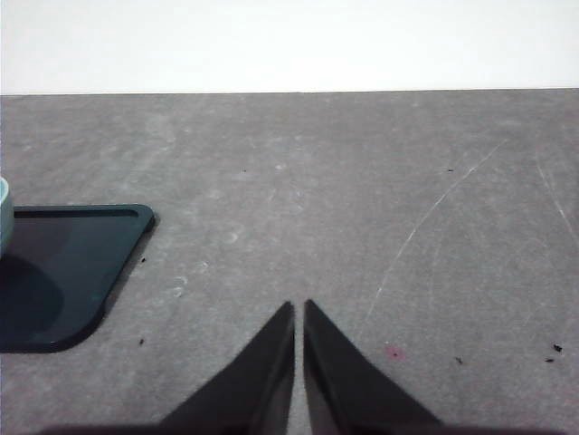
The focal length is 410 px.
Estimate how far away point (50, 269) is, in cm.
31.5
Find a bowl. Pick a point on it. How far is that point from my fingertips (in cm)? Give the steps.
Where the fingertips would meet: at (299, 314), depth ≈ 12.3 cm
Bowl: at (6, 207), depth ≈ 29.6 cm
Ahead = object depth - fingertip depth = 29.6 - 12.3 = 17.3 cm
Right of the fingertips ≈ -21.1 cm
Down from the fingertips ≈ -3.6 cm
Distance = √(ahead² + right² + down²) = √(17.3² + (-21.1)² + (-3.6)²) = 27.5 cm
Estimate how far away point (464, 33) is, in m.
0.623
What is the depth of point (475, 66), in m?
0.647
